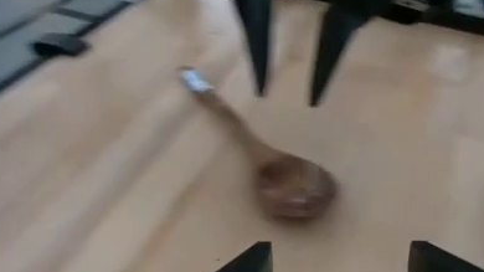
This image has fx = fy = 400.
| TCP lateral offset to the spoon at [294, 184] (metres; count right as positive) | -0.015 |
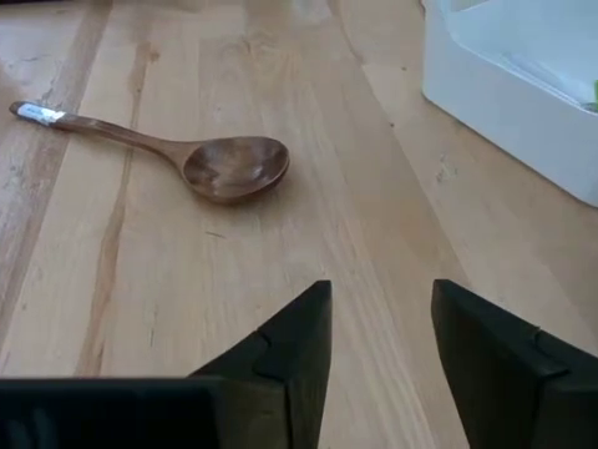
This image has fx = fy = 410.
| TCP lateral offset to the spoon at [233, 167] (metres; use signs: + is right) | -0.078 |
